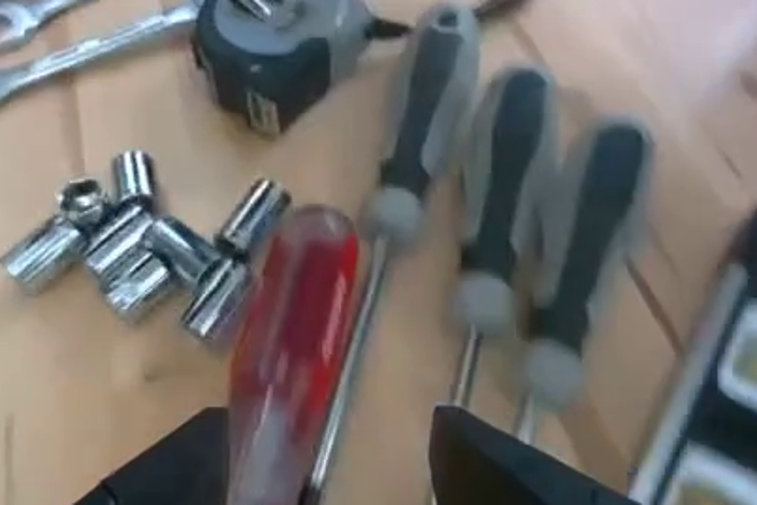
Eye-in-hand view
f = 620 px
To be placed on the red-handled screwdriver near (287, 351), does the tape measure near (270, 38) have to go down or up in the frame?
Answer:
down
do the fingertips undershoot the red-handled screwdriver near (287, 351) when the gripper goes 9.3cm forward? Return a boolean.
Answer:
False
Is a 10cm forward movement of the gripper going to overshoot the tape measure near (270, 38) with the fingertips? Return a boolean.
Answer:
False
